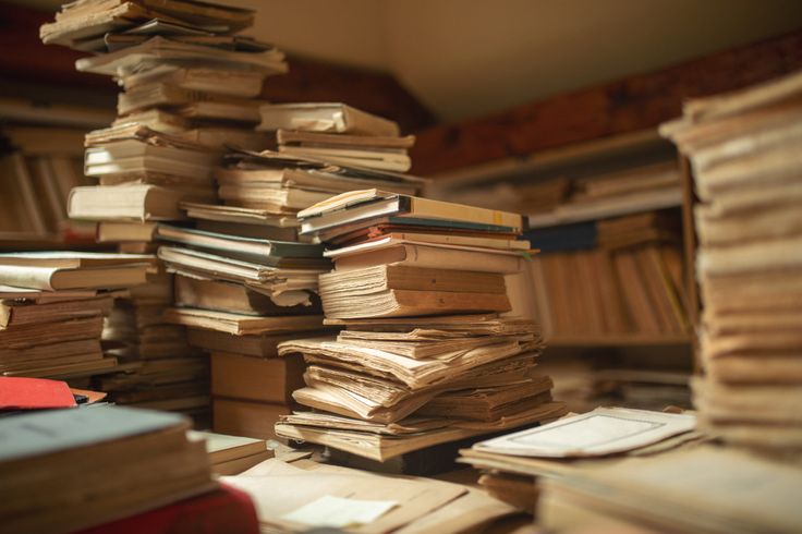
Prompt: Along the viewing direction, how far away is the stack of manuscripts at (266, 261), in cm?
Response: 161.5 cm

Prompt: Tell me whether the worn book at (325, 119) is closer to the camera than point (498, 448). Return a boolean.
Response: false

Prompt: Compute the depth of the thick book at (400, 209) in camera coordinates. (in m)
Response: 1.458 m

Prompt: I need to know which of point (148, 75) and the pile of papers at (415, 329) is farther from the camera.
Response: point (148, 75)

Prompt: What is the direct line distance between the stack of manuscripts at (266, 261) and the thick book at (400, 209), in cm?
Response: 26.0 cm

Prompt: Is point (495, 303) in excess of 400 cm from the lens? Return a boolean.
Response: false

